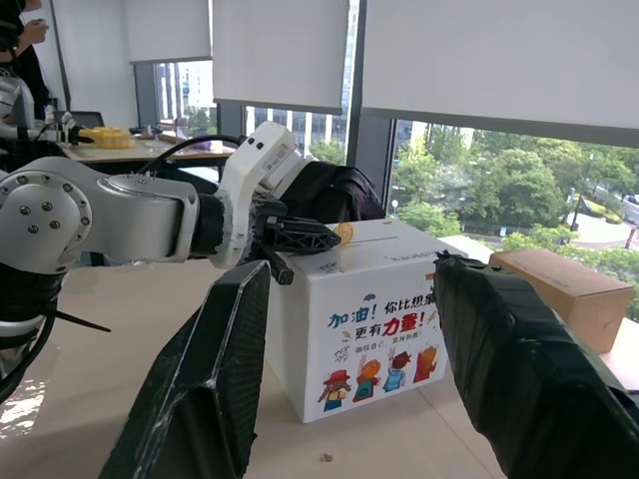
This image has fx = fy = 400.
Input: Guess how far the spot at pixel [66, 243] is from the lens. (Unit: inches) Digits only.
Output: 9.2
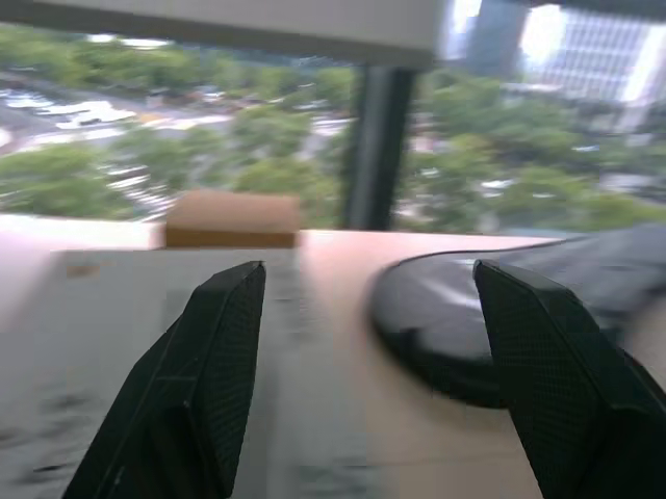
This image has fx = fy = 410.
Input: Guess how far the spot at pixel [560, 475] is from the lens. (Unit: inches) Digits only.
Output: 2.6
